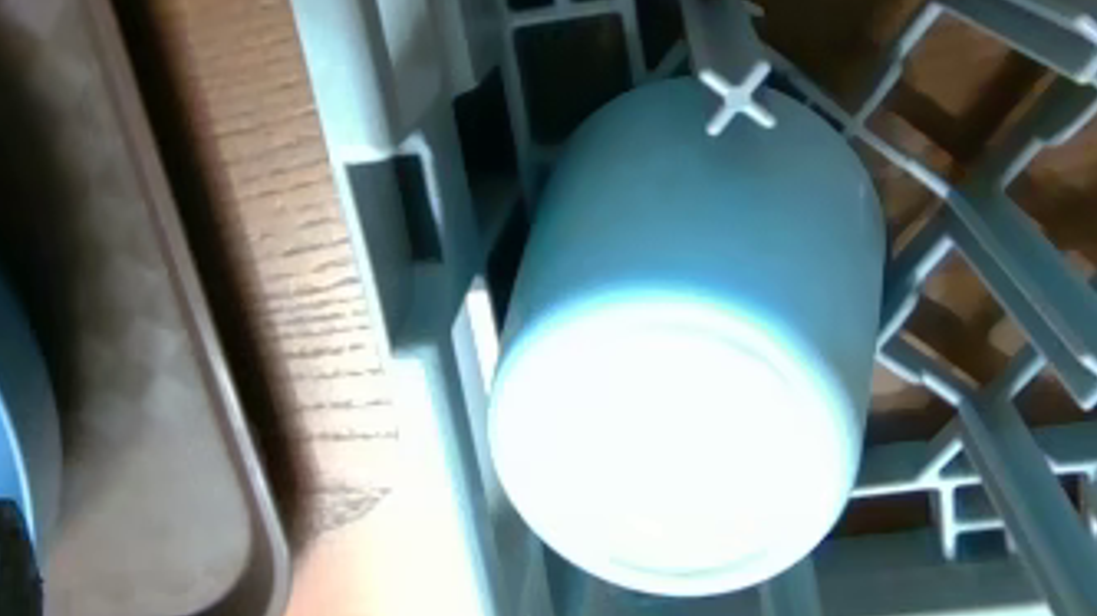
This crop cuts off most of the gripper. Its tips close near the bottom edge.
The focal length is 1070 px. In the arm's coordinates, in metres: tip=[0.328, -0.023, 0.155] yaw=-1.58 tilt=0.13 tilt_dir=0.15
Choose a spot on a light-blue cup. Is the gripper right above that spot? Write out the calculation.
Light-blue cup: at (693, 311)
Going straight down, the gripper lands at: (609, 324)
Gap right in the picture ≈ 0.011 m
Gap up in the picture ≈ 0.003 m
Picture right, in the arm's axes = (cos(yaw), sin(yaw)) = (cos(-1.58), sin(-1.58)) = (-0.009, -1.000)
Picture up, in the arm's axes = (-sin(yaw), cos(yaw)) = (1.000, -0.009)
Move = gap right * picture right + gap up * picture up = 0.011 * (-0.009, -1.000) + 0.003 * (1.000, -0.009) = (0.003, -0.011) m
Goal = tip + move = (0.328, -0.023) + (0.003, -0.011) = (0.331, -0.034) m
Length of the move = sqrt(0.003^2 + (-0.011)^2) = 0.011 m
Lined up (within 0.02 m)? 0.011 < 0.02, so yes
